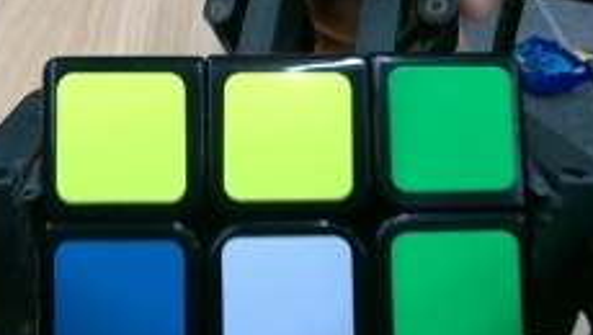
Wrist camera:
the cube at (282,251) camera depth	7.6 cm
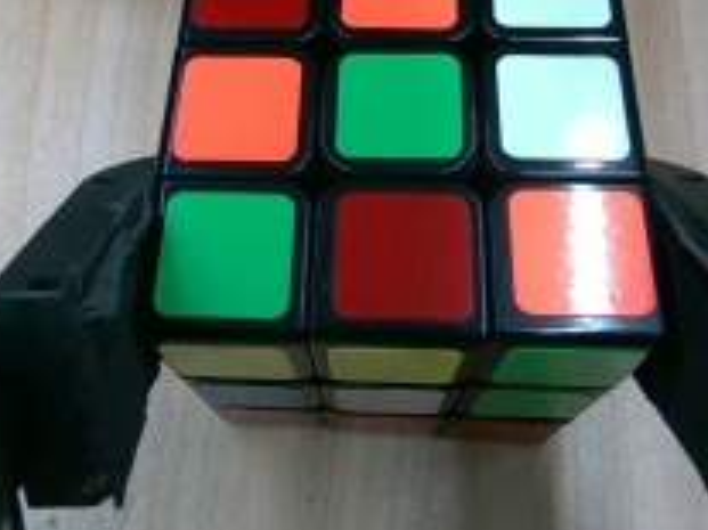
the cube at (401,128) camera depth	7.7 cm
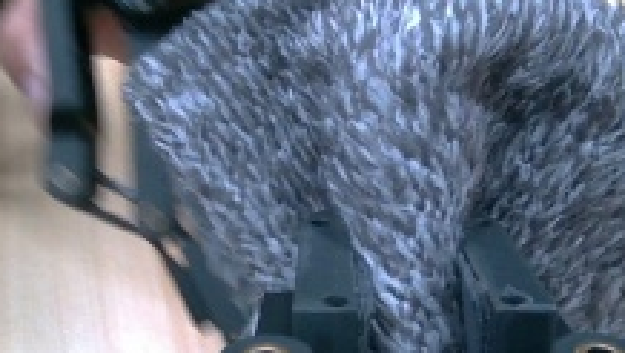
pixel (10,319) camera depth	25.3 cm
